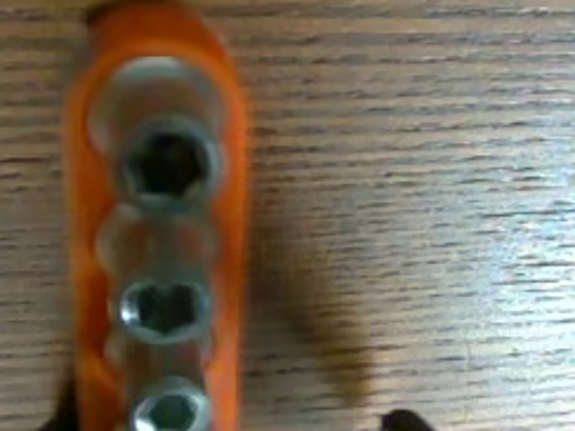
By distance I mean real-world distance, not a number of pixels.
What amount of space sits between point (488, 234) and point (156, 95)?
0.04 metres

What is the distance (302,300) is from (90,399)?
0.088 feet

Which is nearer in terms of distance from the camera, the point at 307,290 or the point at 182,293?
the point at 182,293

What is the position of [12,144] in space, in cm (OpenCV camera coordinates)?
(-2.8, -0.7, 7.5)

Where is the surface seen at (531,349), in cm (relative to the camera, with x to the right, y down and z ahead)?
(3.1, 1.7, 10.2)

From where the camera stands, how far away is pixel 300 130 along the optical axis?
8.0cm

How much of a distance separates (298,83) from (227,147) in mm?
12

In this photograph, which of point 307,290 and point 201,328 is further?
point 307,290

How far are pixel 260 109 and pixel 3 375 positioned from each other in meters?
0.04

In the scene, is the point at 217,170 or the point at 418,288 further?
the point at 418,288

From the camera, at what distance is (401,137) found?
8.2cm

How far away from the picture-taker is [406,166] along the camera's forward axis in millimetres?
84

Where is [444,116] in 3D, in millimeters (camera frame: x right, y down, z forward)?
(16, -11, 82)

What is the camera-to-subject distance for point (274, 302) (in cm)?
9.1

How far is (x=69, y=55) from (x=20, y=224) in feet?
0.07

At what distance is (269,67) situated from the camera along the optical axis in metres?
0.08

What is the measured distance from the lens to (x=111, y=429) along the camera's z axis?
7.9 cm

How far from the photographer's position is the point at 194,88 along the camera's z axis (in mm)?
65

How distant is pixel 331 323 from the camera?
9.4 centimetres

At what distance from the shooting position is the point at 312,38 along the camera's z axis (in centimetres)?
7.5
